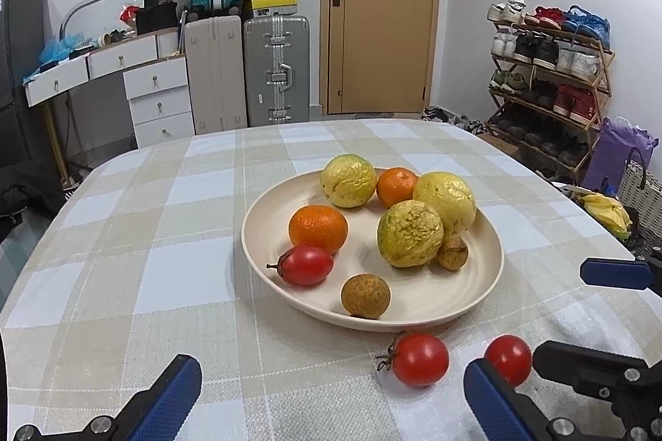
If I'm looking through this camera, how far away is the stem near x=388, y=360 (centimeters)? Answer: 18.1 centimeters or so.
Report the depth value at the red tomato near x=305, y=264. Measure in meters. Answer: The camera is 0.220 meters from the red tomato near x=305, y=264.
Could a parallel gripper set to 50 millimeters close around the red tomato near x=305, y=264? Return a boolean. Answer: True
